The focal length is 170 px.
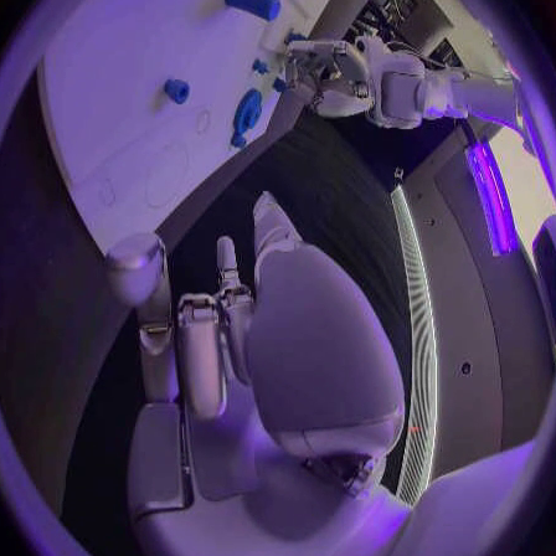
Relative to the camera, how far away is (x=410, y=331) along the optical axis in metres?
1.12

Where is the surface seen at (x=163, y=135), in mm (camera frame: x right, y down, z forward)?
(-98, -100, 103)

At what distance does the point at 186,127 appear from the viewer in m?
0.12

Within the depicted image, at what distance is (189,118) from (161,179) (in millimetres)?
57

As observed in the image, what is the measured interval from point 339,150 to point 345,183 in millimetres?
631

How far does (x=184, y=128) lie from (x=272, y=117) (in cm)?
31.6

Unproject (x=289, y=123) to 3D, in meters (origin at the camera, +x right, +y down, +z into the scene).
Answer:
(0.052, -0.487, 0.552)

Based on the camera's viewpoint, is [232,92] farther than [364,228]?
No

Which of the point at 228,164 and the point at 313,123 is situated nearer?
the point at 228,164

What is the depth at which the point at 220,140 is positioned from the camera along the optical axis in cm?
20.1

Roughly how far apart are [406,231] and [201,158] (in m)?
2.25

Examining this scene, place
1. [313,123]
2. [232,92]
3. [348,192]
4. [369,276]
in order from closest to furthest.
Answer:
1. [232,92]
2. [369,276]
3. [348,192]
4. [313,123]

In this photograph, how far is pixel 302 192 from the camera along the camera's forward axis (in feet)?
3.48

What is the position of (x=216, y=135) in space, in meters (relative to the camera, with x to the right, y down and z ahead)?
(-0.081, -0.154, 0.185)

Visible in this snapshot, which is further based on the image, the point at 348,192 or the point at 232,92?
the point at 348,192

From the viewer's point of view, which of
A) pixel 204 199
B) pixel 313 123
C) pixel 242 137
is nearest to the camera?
pixel 242 137

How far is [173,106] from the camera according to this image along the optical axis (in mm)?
93

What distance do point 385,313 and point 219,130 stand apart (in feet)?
4.09

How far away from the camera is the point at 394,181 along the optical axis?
2190 mm

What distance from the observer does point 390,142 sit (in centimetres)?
197.4

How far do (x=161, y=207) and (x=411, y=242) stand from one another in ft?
7.11

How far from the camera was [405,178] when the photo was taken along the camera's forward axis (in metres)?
2.10

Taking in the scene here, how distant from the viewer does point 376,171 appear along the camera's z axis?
2212 mm
